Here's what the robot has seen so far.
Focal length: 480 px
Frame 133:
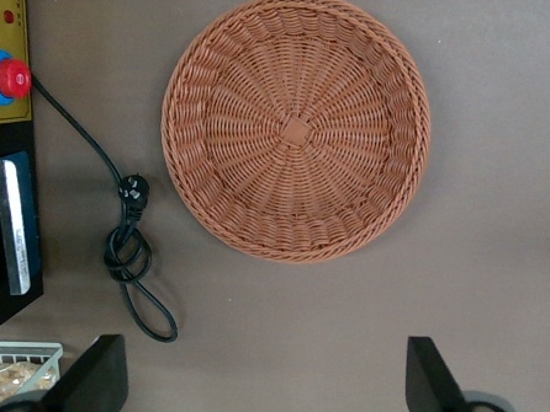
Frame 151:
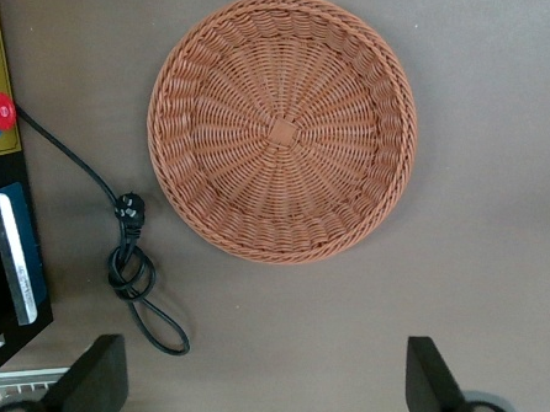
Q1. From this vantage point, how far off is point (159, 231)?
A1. 61.8 centimeters.

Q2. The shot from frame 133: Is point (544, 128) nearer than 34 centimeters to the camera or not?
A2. No.

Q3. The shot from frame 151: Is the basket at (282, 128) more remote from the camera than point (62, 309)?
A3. No.

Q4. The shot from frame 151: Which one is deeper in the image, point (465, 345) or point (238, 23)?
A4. Point (465, 345).

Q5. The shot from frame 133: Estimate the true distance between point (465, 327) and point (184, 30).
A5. 50.8 centimeters.

